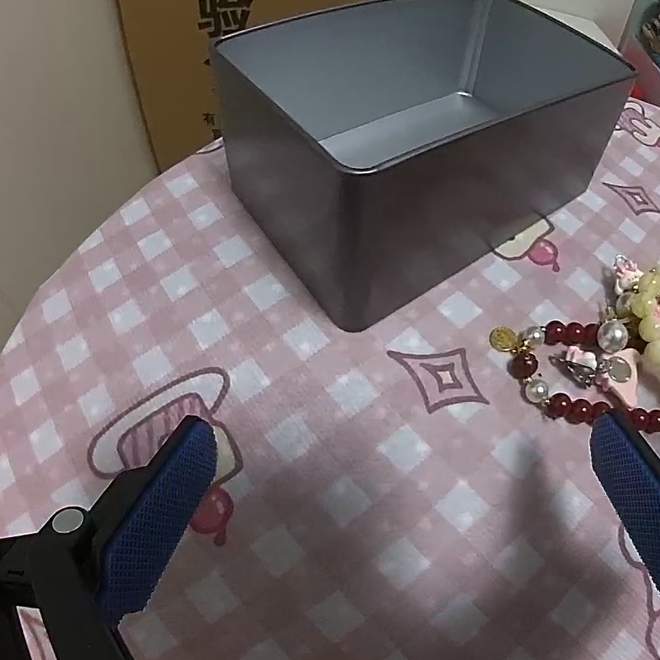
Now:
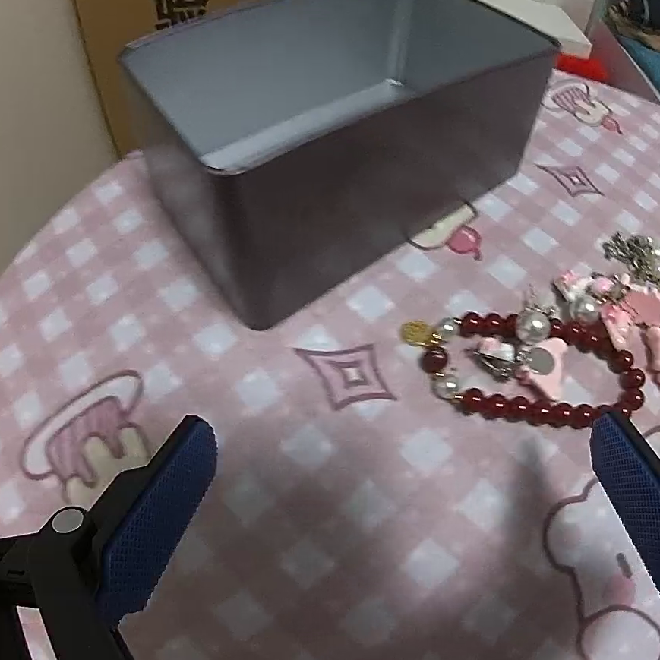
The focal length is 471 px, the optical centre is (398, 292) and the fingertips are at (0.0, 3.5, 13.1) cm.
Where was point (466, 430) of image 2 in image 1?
[553, 433]
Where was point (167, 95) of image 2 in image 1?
[271, 89]
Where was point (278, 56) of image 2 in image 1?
[362, 61]
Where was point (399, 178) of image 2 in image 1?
[477, 189]
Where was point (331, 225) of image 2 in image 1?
[418, 231]
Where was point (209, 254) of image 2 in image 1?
[300, 252]
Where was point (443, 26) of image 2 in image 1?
[518, 43]
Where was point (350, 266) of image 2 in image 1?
[439, 272]
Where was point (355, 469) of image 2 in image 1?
[450, 470]
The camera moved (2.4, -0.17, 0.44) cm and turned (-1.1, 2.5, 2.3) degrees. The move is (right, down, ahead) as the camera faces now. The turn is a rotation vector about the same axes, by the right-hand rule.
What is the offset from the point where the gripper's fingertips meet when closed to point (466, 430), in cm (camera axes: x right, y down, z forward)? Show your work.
In image 1: (553, 433)
Lens distortion: too large to triangulate
Depth ≈ 13.9 cm
Right of the camera ≈ 2.1 cm
Down from the camera ≈ 4.2 cm
Offset = (right, down, depth) − fingertips = (2.1, 4.2, 13.9) − (0.0, 3.5, 13.1) = (2.1, 0.7, 0.8) cm
Is that point where the fingertips would close? maybe
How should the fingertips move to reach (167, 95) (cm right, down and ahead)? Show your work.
In image 1: (271, 89)
Lens distortion: too large to triangulate
Depth ≈ 15.6 cm
Right of the camera ≈ -9.0 cm
Down from the camera ≈ -7.7 cm
Offset = (right, down, depth) − fingertips = (-9.0, -7.7, 15.6) − (0.0, 3.5, 13.1) = (-9.0, -11.2, 2.5) cm
Is that point where the fingertips would close? no
